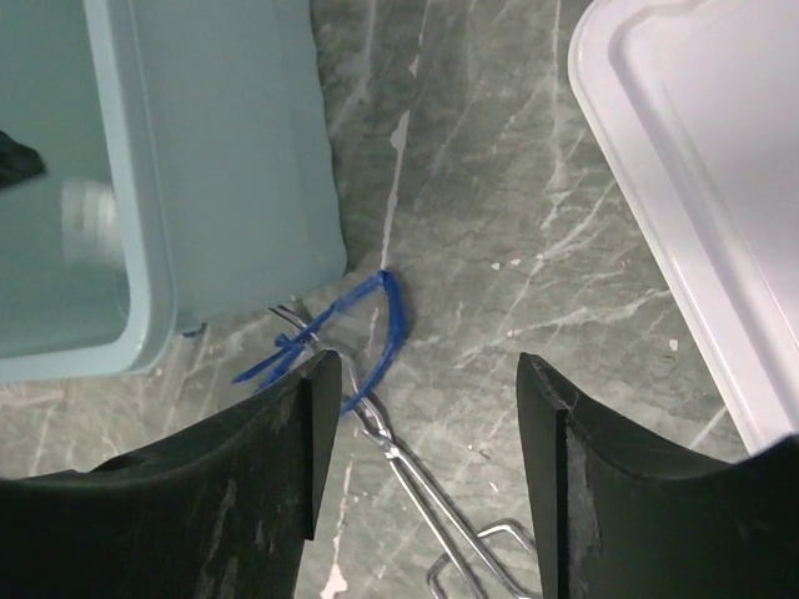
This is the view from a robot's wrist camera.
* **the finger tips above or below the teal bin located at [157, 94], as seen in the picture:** below
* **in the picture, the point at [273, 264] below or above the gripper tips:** above
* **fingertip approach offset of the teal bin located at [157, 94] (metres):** 0.103
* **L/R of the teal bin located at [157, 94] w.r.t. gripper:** left
